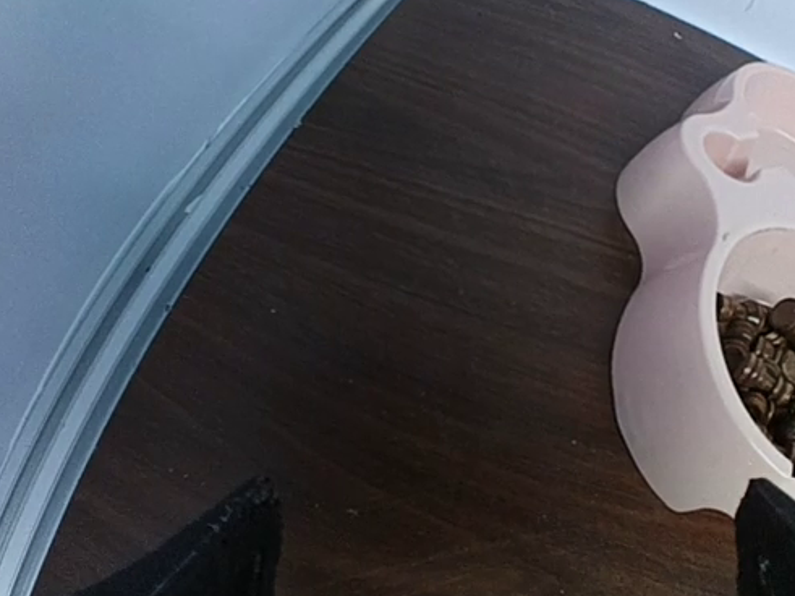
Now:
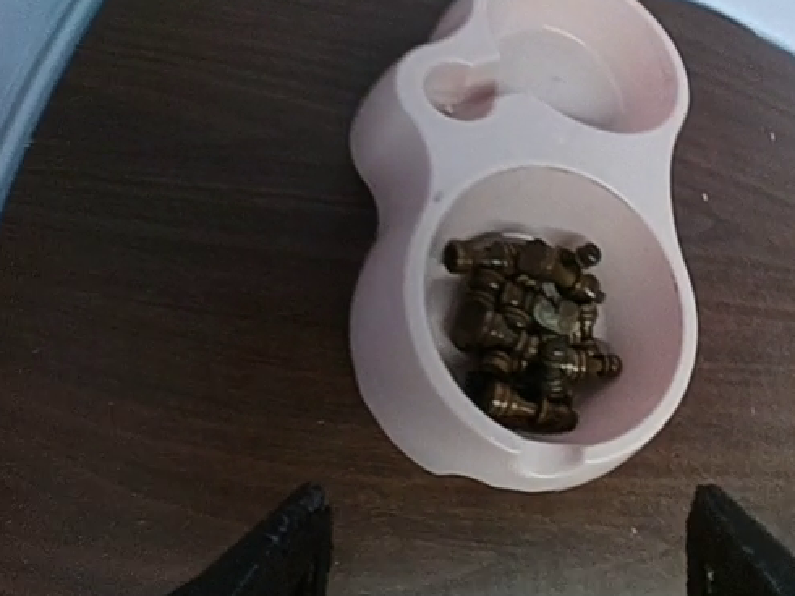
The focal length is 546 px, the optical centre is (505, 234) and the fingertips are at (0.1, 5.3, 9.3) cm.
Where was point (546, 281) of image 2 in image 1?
[794, 338]
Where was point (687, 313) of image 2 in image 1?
out of view
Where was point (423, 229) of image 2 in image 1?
[713, 262]
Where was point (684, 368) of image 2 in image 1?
out of view
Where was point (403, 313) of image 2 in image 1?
[697, 334]
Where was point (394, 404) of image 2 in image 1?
[662, 427]
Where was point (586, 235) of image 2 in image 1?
out of view
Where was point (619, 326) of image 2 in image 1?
out of view
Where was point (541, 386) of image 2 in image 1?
[787, 434]
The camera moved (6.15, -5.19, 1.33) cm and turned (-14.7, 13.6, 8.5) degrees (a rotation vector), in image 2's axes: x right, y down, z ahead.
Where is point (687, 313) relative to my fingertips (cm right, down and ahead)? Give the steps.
In image 1: out of view, so can't triangulate
Depth by eye ≈ 24.1 cm
Right of the camera ≈ 8.4 cm
Down from the camera ≈ 3.6 cm
Offset = (right, down, depth) − fingertips = (8.4, 3.6, 24.1) − (0.1, 5.3, 9.3) = (8.3, -1.7, 14.8) cm
Is that point where the fingertips would close? no
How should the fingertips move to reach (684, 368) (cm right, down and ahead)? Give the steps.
In image 1: out of view, so can't triangulate
Depth by eye ≈ 22.9 cm
Right of the camera ≈ 7.9 cm
Down from the camera ≈ 5.9 cm
Offset = (right, down, depth) − fingertips = (7.9, 5.9, 22.9) − (0.1, 5.3, 9.3) = (7.8, 0.6, 13.6) cm
Is that point where the fingertips would close? no
